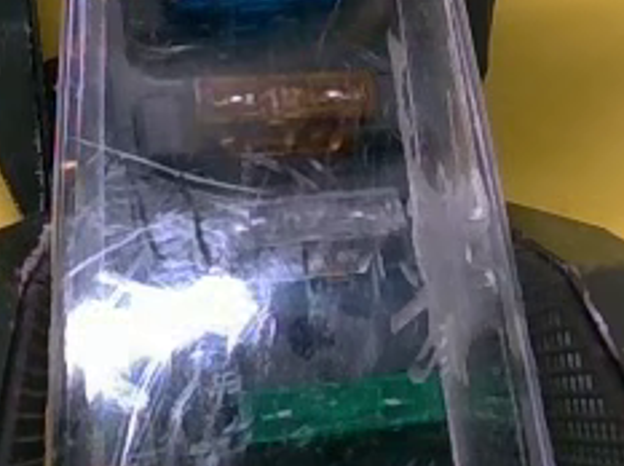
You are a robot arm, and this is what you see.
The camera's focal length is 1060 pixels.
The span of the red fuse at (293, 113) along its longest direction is 0.017 meters.
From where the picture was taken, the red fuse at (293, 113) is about 0.102 meters away.
